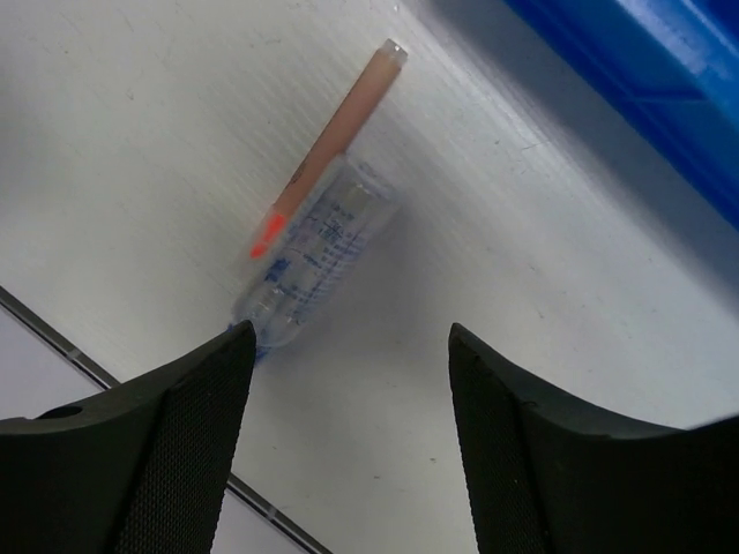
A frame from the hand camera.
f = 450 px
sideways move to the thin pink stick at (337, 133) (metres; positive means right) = -0.007
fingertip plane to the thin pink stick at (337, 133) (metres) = 0.079
